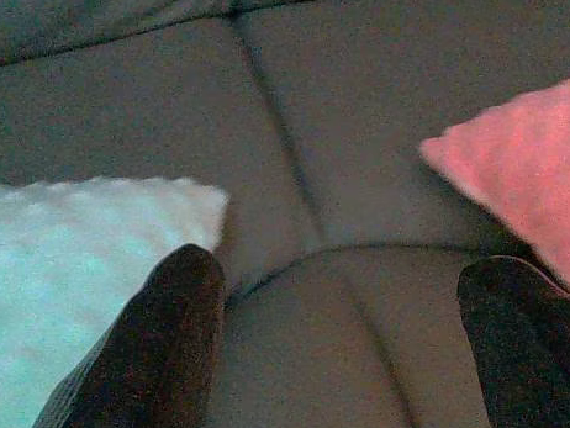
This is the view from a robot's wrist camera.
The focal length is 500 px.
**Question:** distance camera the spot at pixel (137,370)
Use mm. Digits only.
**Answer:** 63

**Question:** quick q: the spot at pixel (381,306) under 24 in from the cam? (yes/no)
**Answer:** yes

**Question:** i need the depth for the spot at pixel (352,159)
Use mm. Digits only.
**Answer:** 334

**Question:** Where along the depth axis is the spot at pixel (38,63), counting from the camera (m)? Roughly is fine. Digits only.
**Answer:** 0.39

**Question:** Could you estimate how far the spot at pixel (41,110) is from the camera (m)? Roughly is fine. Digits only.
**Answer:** 0.36

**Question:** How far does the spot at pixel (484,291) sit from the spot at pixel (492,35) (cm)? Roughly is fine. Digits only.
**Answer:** 38

